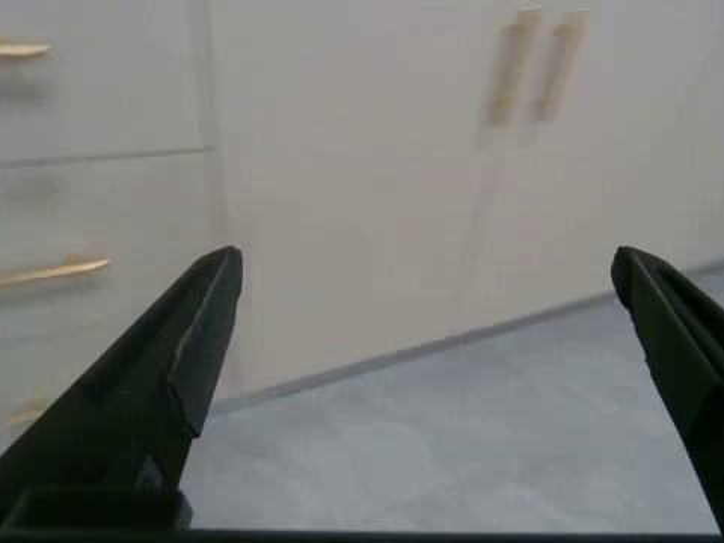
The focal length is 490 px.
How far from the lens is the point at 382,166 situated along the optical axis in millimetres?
668

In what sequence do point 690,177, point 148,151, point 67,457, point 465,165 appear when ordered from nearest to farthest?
1. point 67,457
2. point 148,151
3. point 465,165
4. point 690,177

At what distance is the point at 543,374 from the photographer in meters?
1.01

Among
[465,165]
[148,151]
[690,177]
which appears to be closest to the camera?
[148,151]

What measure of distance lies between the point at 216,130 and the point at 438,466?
0.65 m

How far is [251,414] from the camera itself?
0.88 meters

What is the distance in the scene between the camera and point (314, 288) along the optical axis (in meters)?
0.77

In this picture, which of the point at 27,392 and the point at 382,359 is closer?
the point at 27,392

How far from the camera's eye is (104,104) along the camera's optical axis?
47.9 centimetres

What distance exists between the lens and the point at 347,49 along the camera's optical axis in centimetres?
52.8

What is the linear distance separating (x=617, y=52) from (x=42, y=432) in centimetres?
79.8

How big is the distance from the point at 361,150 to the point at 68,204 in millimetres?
334

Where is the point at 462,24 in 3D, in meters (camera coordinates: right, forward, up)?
(0.117, 0.559, 0.286)

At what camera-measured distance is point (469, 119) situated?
2.149 ft

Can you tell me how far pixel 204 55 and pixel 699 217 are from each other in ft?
3.66

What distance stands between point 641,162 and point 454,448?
2.059 feet

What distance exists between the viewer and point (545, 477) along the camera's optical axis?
0.86 meters

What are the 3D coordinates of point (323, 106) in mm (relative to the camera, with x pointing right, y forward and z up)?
(-43, 573, 192)

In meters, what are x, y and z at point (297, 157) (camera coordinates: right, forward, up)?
(-0.077, 0.605, 0.139)

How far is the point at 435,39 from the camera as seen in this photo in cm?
56.1

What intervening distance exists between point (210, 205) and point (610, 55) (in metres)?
0.58

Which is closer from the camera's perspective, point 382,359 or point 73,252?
point 73,252
